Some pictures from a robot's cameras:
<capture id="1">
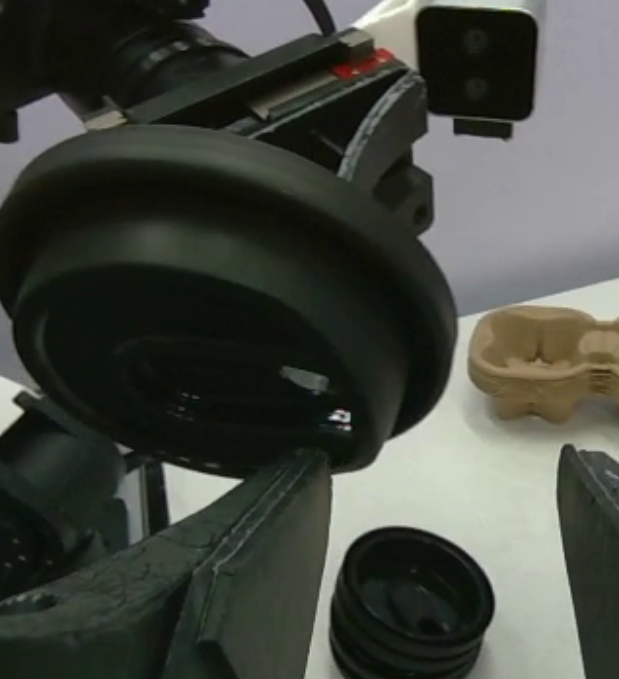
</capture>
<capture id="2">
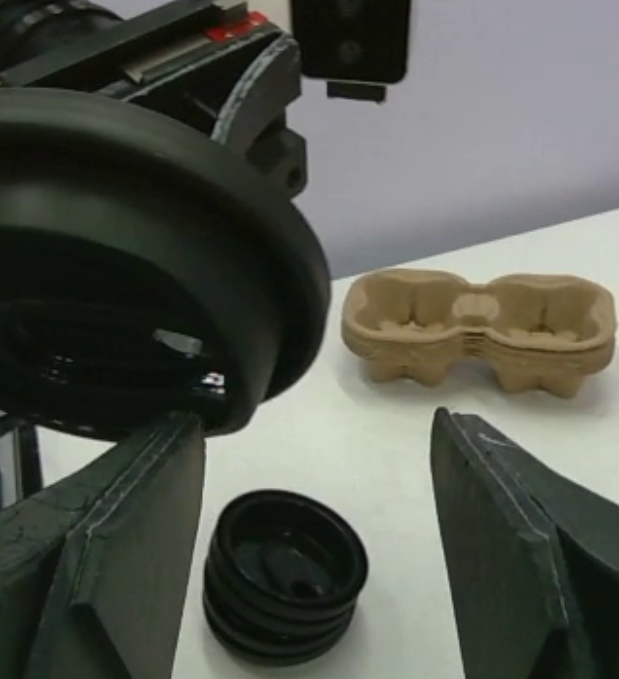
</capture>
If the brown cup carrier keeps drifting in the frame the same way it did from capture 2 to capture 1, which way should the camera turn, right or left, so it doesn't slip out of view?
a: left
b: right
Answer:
b
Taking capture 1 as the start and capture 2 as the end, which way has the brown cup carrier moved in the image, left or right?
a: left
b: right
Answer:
a
